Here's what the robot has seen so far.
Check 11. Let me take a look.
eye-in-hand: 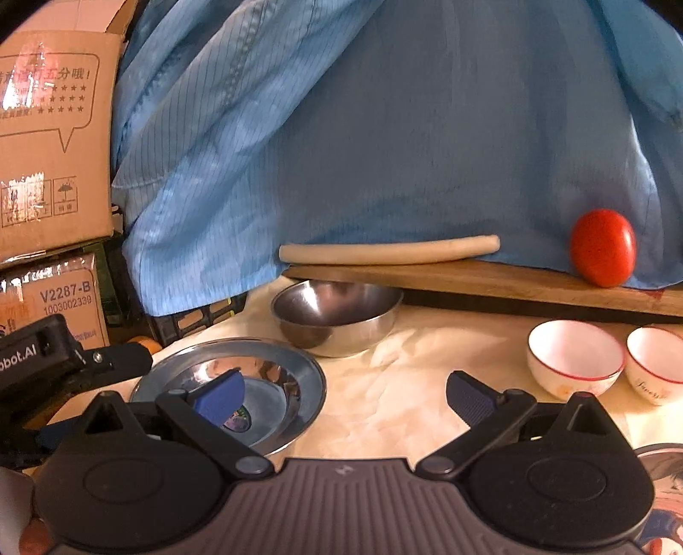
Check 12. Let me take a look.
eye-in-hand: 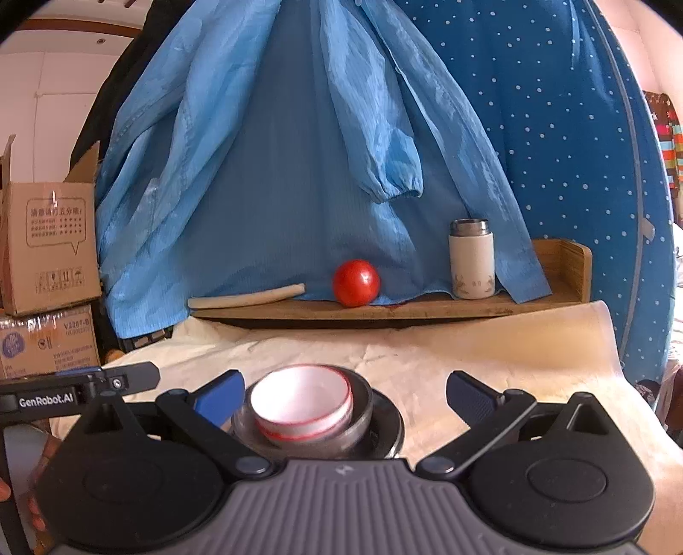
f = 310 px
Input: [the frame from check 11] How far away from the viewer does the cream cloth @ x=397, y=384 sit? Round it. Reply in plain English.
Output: It's roughly 24 centimeters from the lens.
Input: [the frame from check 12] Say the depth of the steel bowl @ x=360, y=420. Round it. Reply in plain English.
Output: I'd say 23 centimeters.
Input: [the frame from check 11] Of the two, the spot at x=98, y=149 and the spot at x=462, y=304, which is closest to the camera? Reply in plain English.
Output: the spot at x=98, y=149
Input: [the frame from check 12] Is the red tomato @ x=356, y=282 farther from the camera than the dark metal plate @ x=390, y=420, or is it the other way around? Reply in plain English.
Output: That's the red tomato.
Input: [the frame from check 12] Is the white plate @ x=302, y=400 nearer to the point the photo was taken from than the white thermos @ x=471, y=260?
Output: Yes.
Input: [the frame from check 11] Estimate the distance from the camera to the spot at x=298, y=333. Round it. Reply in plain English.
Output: Estimated at 27 centimeters.
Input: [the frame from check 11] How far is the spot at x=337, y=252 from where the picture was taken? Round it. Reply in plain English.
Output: Looks like 33 centimeters.
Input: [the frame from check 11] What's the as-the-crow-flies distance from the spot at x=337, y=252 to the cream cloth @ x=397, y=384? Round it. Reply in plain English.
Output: Roughly 15 centimeters.
